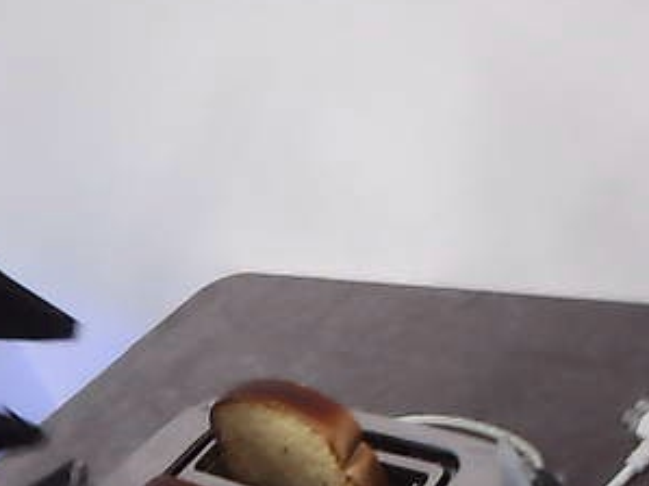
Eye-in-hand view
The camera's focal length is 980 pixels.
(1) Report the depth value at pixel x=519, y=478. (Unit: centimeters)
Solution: 11.0 cm
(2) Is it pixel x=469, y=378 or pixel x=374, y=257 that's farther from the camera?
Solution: pixel x=374, y=257
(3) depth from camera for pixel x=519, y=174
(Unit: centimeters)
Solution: 88.5 cm
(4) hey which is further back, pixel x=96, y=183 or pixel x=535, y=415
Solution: pixel x=96, y=183
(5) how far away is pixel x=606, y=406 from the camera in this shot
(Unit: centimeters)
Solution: 76.2 cm
